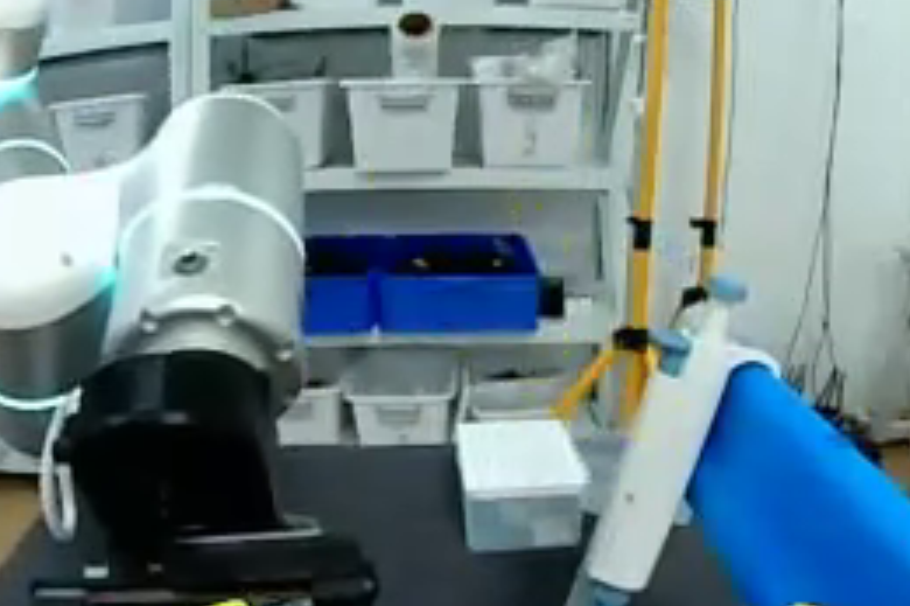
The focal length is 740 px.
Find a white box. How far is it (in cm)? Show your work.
Location: (404, 117)
Edges: (351, 126), (453, 126)
Apparent size = 453 − 351 = 102 px
Real size ≈ 24.8 cm
Depth = focal length × real size / apparent size = 740 × 24.8 / 102 = 179.9 cm
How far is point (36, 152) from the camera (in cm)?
46.6
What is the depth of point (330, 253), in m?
2.25
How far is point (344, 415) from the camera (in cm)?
212.7
